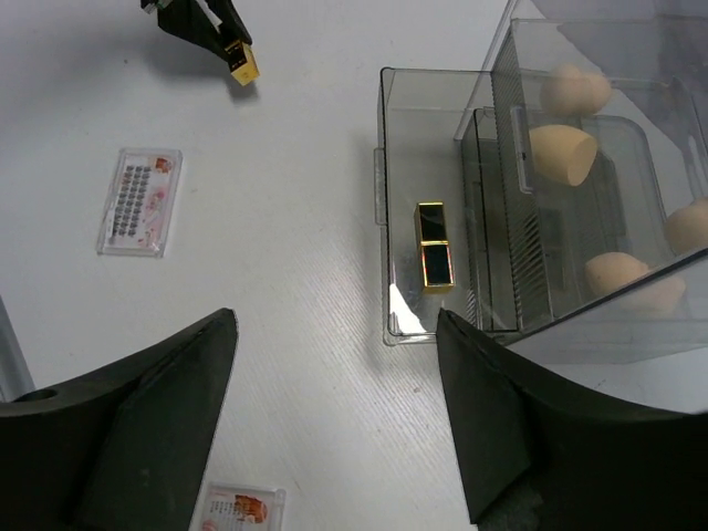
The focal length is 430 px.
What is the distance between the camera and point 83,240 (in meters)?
0.424

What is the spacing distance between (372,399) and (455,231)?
18.8 centimetres

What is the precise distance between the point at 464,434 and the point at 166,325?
347 mm

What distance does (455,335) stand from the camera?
0.421 ft

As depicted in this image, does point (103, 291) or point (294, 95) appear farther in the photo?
point (294, 95)

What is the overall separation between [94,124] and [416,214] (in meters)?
0.371

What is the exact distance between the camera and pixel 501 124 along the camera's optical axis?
13.64 inches

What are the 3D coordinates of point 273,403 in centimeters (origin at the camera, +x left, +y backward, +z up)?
(7.1, -37.9, -11.5)

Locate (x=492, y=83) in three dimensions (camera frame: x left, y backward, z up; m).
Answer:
(-0.120, -0.373, 0.164)

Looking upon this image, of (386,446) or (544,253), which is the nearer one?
(544,253)

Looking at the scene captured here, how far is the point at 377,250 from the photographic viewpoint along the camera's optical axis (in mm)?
434

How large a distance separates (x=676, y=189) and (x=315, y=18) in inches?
17.50

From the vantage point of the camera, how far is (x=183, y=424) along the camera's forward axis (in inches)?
4.14

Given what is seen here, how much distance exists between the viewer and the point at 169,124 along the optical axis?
47.6 cm

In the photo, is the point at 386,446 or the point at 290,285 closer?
the point at 386,446

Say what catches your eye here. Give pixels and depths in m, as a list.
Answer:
- pulled-out bottom drawer (384, 199): 0.372 m

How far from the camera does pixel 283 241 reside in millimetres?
433

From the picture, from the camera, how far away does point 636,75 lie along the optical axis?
34.3 centimetres
